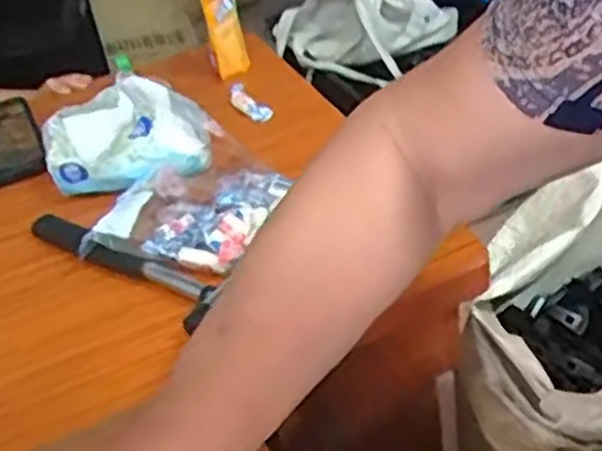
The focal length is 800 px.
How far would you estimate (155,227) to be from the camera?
0.585 meters

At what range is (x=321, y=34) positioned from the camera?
1715 millimetres

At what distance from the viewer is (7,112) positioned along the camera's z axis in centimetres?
82.4

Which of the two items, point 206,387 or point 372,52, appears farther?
point 372,52

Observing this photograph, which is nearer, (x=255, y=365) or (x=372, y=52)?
(x=255, y=365)

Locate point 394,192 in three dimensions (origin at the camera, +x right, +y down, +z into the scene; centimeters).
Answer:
(4.2, -1.5, 36.0)

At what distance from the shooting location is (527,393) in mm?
580

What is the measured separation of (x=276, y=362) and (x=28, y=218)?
0.416 m

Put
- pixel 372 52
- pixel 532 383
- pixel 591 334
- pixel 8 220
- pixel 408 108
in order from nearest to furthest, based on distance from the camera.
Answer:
1. pixel 408 108
2. pixel 532 383
3. pixel 8 220
4. pixel 591 334
5. pixel 372 52

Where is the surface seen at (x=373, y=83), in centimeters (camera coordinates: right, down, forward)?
(15.6, -30.5, 172.0)

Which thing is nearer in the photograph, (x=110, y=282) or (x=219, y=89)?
(x=110, y=282)

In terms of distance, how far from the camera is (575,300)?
2.720 ft

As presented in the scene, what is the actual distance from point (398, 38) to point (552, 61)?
1.342 metres

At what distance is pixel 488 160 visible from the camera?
349mm

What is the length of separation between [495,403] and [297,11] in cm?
130.9

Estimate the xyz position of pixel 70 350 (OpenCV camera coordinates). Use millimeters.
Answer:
(-152, 83, 535)

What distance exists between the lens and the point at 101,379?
0.510 metres

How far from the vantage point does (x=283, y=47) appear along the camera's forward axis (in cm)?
172.4

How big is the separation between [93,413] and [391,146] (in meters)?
0.256

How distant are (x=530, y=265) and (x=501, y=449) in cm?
14.6

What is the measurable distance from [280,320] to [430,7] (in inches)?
56.71

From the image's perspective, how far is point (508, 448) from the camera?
0.605 meters

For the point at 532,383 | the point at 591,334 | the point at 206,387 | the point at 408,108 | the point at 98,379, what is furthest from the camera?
the point at 591,334
